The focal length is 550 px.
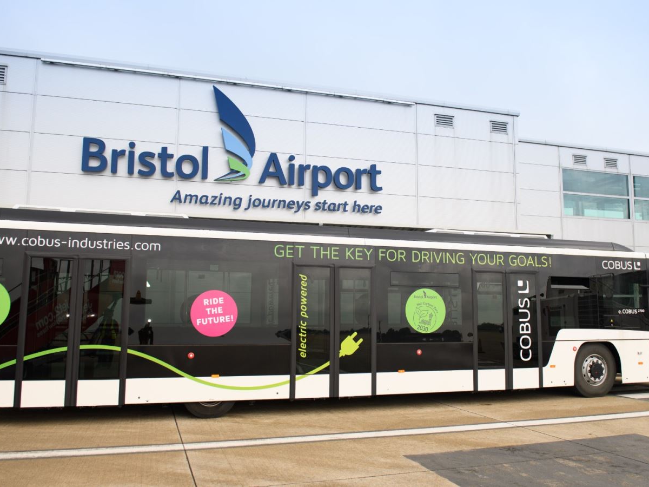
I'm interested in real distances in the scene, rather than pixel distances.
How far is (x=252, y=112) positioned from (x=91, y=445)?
552 inches

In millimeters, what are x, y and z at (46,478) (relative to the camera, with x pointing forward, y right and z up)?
(5742, -2818, -2387)

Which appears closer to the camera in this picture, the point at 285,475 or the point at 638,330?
the point at 285,475

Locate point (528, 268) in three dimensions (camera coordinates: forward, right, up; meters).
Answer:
(10.40, 3.96, -0.48)

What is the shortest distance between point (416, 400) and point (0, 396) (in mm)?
7025

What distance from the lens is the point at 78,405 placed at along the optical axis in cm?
818

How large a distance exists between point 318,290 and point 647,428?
220 inches

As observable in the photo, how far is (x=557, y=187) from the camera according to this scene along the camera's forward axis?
893 inches

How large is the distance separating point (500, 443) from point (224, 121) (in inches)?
576

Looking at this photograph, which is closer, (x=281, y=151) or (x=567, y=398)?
(x=567, y=398)

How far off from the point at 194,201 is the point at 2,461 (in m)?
12.7

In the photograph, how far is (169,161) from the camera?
1834 centimetres

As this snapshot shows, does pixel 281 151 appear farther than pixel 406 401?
Yes

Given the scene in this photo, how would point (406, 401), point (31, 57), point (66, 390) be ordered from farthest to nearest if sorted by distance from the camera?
1. point (31, 57)
2. point (406, 401)
3. point (66, 390)

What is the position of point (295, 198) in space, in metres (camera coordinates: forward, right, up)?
(19.34, -1.00, 1.57)

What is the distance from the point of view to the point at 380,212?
65.9ft

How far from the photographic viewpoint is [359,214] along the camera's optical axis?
19.9 metres

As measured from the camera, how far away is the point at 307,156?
19.6 meters

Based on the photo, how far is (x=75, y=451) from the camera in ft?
22.5

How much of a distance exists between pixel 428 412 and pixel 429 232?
10.7ft

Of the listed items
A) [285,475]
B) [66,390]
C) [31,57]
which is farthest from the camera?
[31,57]

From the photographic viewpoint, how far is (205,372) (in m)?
8.63

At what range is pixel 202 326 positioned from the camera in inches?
342
